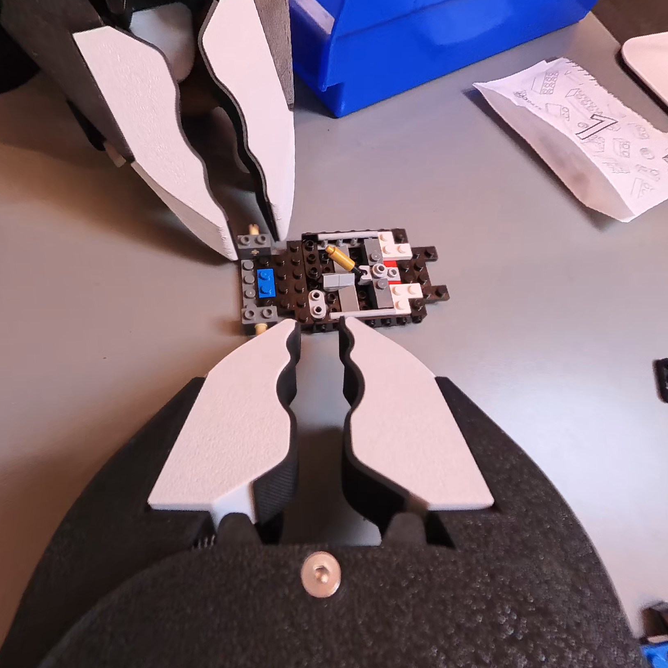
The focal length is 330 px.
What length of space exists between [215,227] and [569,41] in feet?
1.133

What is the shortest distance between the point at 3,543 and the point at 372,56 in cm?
28.7

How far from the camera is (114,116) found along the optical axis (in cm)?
12.3

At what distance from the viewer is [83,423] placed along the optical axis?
0.439 ft

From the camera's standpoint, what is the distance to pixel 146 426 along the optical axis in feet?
0.252

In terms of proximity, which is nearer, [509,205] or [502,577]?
[502,577]

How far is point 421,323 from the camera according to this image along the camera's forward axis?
173 millimetres

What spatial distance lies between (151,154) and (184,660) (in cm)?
15.5

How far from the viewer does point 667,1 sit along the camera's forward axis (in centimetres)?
33.7

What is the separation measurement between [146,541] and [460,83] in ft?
1.053

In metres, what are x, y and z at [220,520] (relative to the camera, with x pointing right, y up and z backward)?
(-0.022, -0.036, -0.061)

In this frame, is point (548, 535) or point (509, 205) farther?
point (509, 205)

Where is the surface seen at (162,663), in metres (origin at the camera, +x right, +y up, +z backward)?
(-0.022, -0.041, -0.039)

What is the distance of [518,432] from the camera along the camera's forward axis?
15.8cm

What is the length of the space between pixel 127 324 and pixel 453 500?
0.155 metres

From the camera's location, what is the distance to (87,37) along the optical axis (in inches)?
4.52

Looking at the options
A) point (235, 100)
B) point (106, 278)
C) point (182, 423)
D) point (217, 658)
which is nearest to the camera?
point (217, 658)

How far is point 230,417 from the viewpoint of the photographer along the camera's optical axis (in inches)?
3.16

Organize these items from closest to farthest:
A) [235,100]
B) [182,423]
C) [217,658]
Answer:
[217,658] < [182,423] < [235,100]

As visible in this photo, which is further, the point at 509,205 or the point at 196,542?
the point at 509,205

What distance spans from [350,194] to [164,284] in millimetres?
117

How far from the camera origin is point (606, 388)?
0.568 feet

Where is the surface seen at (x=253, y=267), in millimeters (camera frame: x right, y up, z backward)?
(-42, 33, -168)
